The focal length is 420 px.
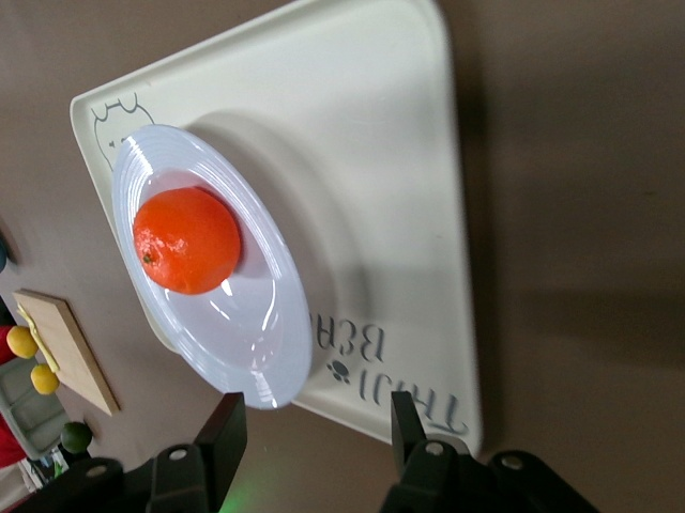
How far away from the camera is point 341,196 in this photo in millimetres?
234

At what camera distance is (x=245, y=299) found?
0.339 metres

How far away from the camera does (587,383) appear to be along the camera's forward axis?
0.191m

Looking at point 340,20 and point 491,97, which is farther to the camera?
point 340,20

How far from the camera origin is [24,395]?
5.331 feet

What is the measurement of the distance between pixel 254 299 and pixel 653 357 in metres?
0.258

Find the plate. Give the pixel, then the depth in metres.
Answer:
(262, 342), 0.333 metres

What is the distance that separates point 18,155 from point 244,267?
1.548 ft

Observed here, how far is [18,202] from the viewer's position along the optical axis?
2.160 feet

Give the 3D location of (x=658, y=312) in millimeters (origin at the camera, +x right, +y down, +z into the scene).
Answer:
(124, 22, 162)

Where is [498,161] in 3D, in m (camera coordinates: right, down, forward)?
(0.066, -0.041, 0.177)

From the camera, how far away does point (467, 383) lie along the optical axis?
0.752ft

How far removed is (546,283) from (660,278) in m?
0.042

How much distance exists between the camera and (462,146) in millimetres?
184

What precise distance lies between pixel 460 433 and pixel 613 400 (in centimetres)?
8.9

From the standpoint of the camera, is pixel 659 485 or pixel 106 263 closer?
pixel 659 485

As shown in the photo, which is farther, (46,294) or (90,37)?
(46,294)

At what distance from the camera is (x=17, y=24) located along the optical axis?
41.0 cm

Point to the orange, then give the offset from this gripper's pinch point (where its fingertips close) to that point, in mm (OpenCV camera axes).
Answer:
(186, 241), offset (-92, -71, 104)
